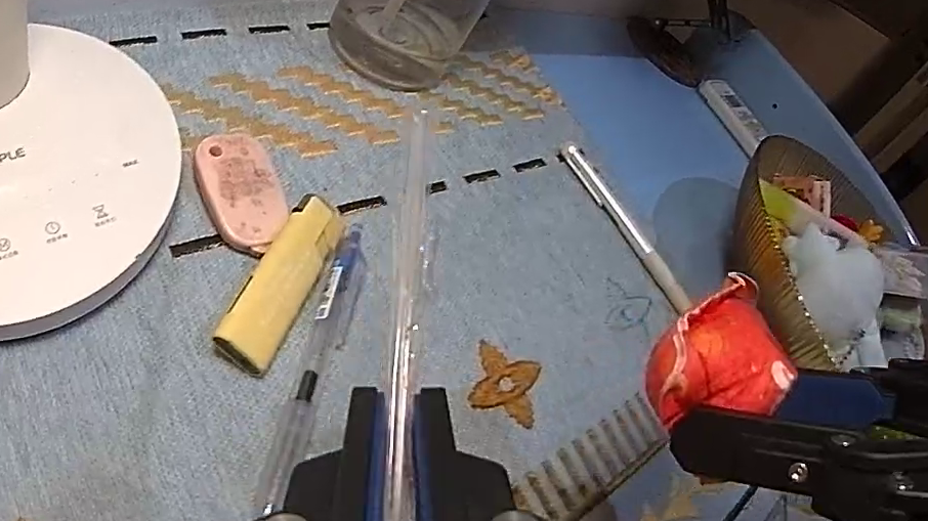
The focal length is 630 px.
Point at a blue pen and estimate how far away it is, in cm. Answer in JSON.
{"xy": [327, 327], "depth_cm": 24.7}
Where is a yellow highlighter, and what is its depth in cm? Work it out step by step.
Pixel: (281, 296)
Edge pixels: (255, 266), (309, 299)
Size in the image = √((309 - 255)² + (299 - 266)²) = 63 px
Actual size ≈ 2.5 cm
Depth = focal length · actual size / size in the image = 630 · 2.5 / 63 = 25.0 cm
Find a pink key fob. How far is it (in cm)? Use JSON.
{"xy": [240, 193], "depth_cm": 25.4}
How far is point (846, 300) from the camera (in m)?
0.281
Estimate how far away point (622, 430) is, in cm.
28.0
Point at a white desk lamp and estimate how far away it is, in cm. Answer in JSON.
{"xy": [4, 193], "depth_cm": 20.2}
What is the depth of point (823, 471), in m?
0.105
